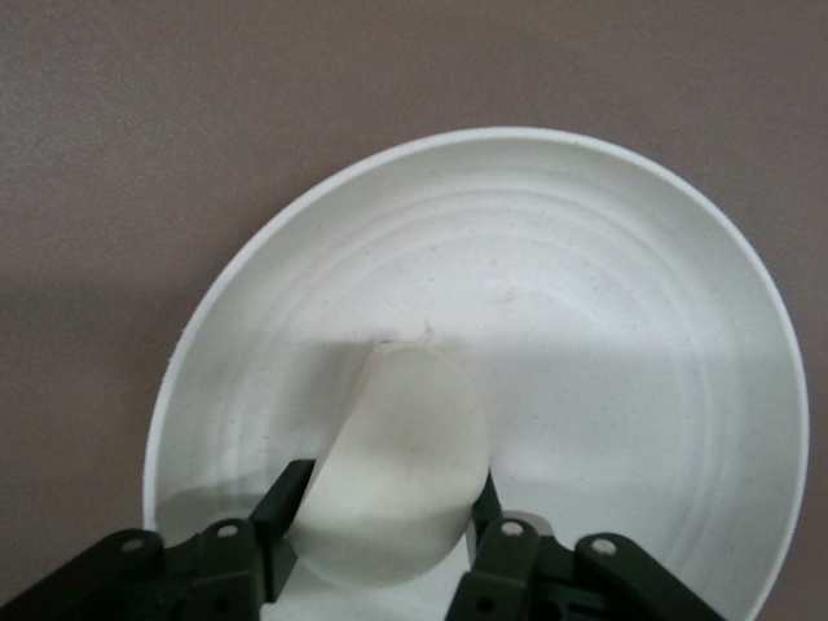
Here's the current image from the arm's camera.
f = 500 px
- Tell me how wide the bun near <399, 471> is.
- 4.0 centimetres
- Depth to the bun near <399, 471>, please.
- 12.4 centimetres
